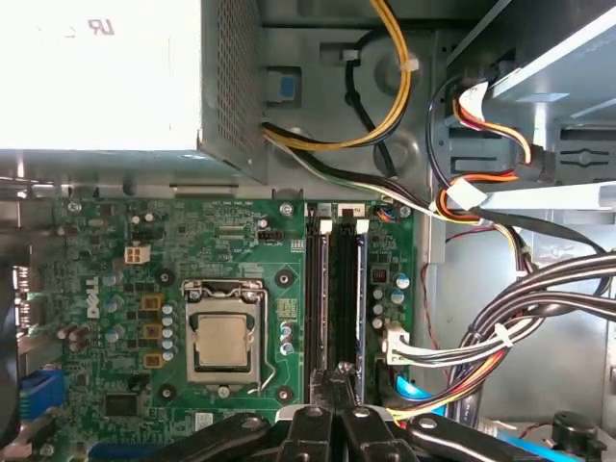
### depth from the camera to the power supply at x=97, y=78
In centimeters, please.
Somewhere near 9.3 cm.

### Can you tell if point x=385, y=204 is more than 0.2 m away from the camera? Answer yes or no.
yes

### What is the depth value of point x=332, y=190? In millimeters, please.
Around 245 mm.

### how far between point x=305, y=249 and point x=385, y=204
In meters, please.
Looks like 0.057 m.

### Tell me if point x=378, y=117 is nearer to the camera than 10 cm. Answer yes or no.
no

